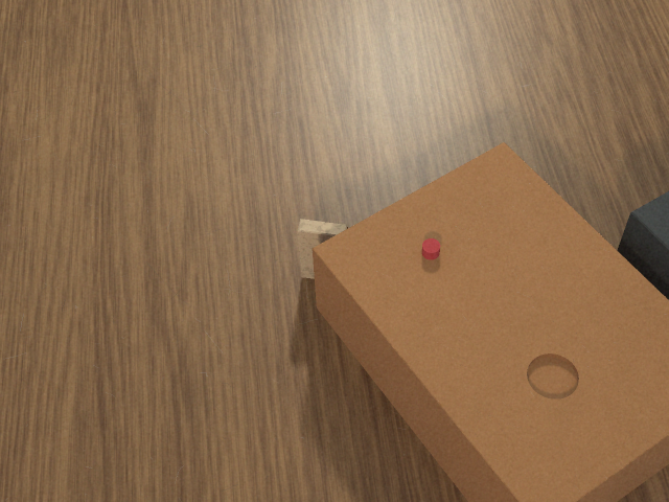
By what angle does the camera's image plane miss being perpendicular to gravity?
35°
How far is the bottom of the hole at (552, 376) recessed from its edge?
0.004 metres
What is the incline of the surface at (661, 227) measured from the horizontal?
0°
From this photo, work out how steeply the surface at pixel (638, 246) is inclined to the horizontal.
90°
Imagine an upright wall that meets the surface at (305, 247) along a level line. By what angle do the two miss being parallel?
0°
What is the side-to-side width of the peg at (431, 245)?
0.011 metres
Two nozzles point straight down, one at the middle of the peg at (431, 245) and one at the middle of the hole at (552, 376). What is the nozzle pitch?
0.106 metres
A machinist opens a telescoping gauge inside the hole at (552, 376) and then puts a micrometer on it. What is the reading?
0.029 metres
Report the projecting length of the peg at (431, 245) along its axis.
0.007 metres
